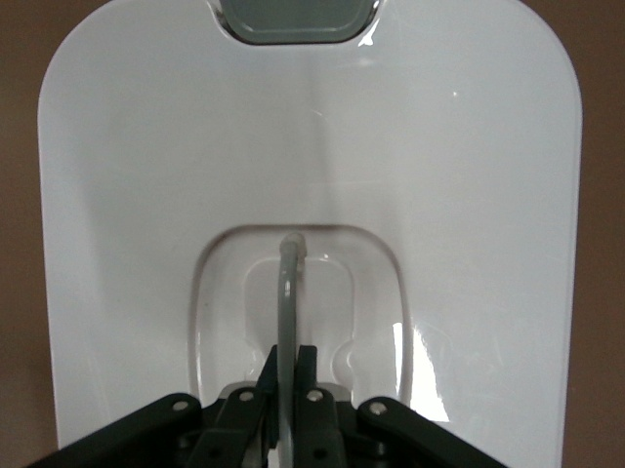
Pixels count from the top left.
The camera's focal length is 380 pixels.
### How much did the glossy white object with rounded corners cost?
I can't tell its price from the photo.

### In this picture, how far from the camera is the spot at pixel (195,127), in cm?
15.7

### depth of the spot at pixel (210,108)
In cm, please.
15.6

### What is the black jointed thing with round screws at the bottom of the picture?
a robot gripper

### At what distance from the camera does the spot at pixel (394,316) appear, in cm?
16.2

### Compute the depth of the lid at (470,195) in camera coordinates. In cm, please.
15.4

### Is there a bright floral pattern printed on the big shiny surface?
No, it's plain white with no printed pattern.

